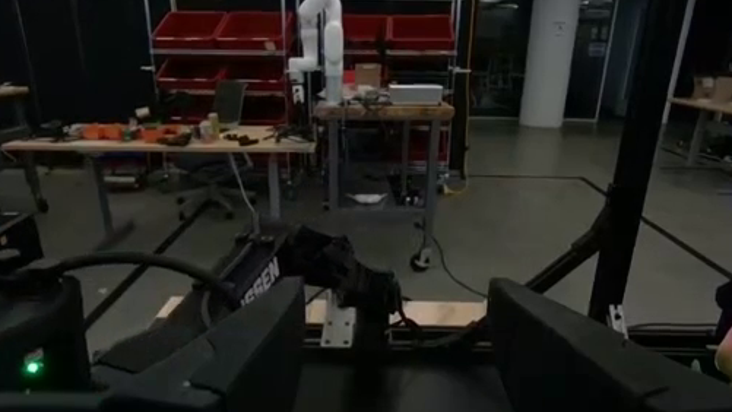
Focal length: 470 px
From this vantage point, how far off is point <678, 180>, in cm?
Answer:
Around 494 centimetres
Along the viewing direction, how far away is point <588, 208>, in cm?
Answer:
Around 415 centimetres
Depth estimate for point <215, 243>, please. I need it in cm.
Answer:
Around 335 centimetres
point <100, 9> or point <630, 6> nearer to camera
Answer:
Point <100, 9>
